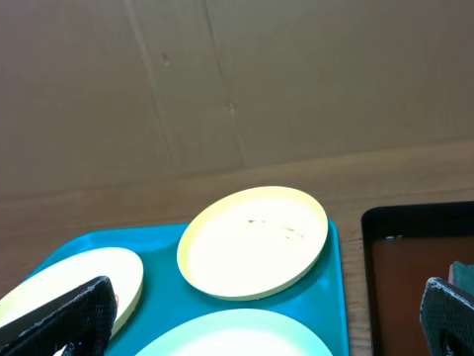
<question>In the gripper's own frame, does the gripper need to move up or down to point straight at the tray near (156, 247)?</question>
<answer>down</answer>
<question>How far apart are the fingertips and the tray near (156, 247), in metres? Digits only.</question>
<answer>0.400</answer>
